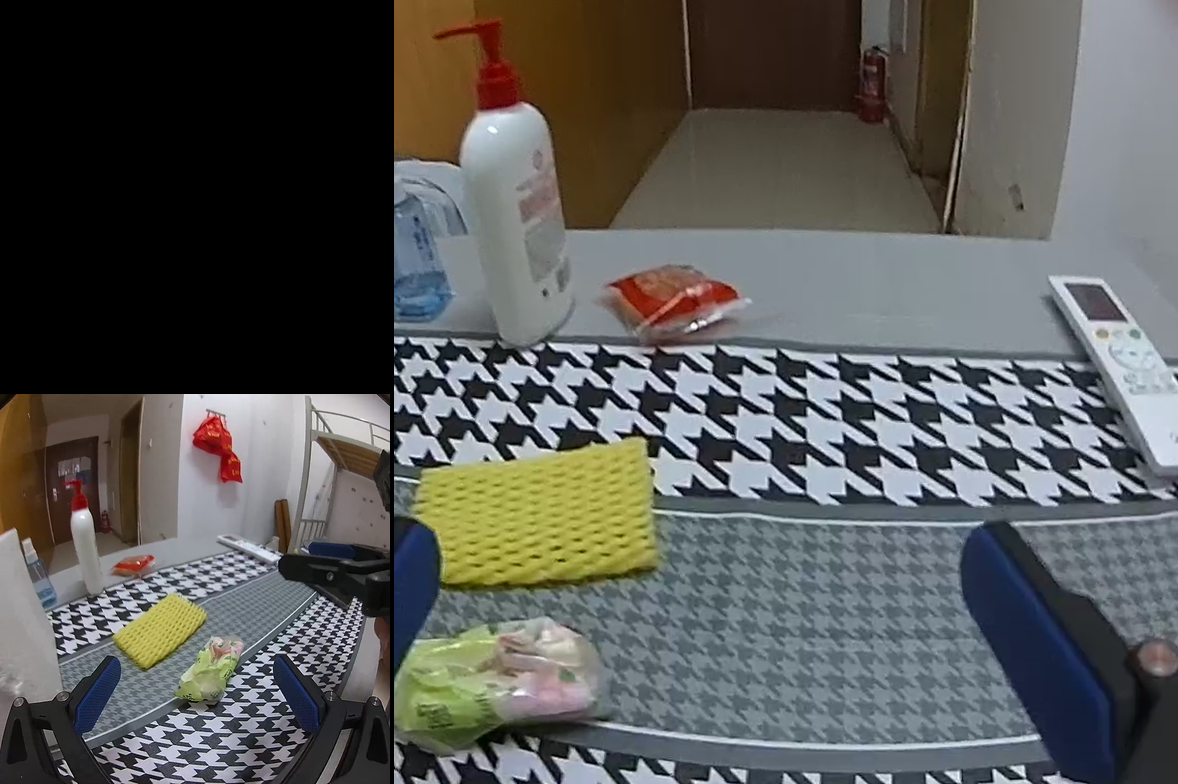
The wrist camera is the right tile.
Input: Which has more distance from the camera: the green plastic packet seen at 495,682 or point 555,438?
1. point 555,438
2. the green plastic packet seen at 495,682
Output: 1
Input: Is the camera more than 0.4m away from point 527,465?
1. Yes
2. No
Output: 2
